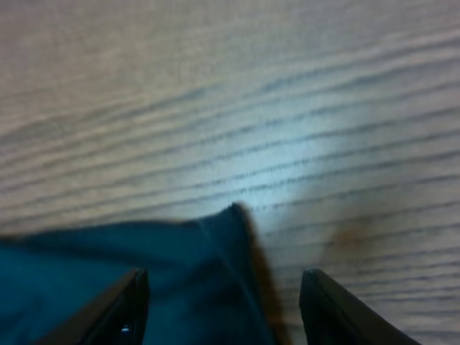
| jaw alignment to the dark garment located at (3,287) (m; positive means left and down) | +0.133, +0.070 |
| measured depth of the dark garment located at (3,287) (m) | 0.186 |
